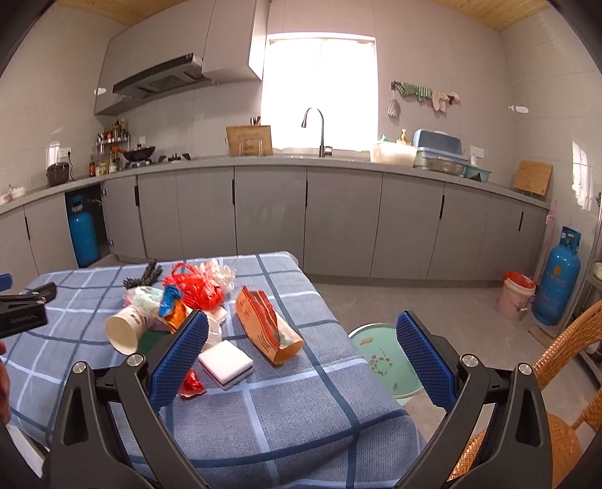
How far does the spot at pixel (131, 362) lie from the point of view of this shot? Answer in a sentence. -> The photo places the spot at pixel (131, 362) at a depth of 0.06 m.
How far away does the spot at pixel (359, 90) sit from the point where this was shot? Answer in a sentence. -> In this image, the depth of the spot at pixel (359, 90) is roughly 1.49 m.
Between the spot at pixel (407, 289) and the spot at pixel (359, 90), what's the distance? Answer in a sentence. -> The spot at pixel (407, 289) and the spot at pixel (359, 90) are 1.54 m apart.
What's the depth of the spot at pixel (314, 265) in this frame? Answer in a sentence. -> The spot at pixel (314, 265) is at a depth of 1.43 m.
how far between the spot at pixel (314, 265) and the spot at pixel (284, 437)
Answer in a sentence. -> The segment joining the spot at pixel (314, 265) and the spot at pixel (284, 437) has a length of 1.25 m.
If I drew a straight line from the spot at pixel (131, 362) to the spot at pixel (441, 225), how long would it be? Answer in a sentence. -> Going straight from the spot at pixel (131, 362) to the spot at pixel (441, 225) covers 1.52 m.
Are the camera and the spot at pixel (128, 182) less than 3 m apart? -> yep
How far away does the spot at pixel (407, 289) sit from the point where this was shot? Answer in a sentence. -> Relative to the camera, the spot at pixel (407, 289) sits at a depth of 1.43 m.
